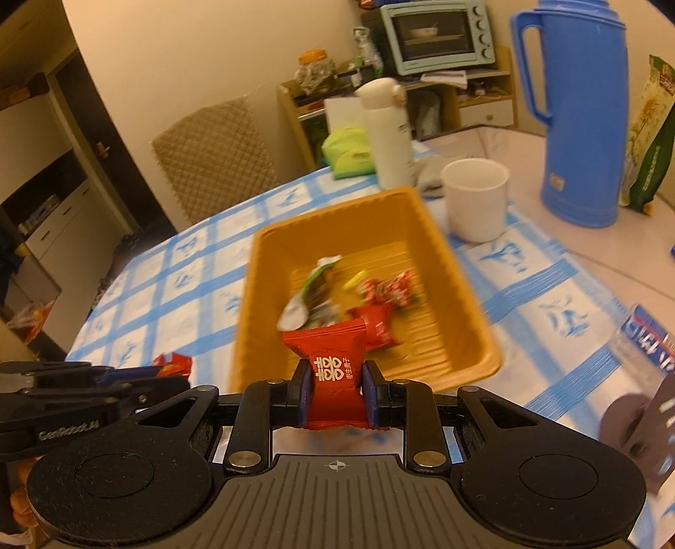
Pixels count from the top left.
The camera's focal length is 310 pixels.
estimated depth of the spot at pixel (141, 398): 141mm
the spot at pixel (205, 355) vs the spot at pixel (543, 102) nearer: the spot at pixel (205, 355)
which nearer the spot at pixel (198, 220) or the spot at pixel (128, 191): the spot at pixel (198, 220)
